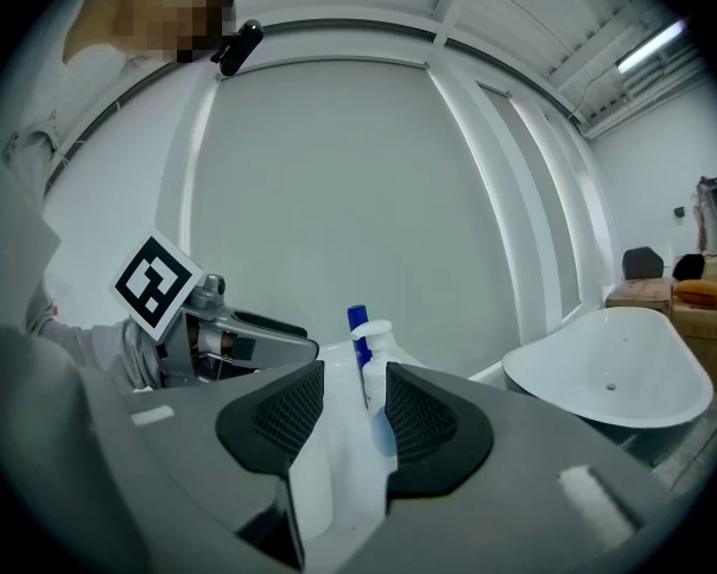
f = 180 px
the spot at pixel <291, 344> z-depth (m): 0.154
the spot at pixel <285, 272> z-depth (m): 0.632
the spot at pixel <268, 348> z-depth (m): 0.145
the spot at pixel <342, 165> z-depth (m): 0.670
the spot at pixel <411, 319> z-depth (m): 0.687
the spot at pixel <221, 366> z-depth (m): 0.137
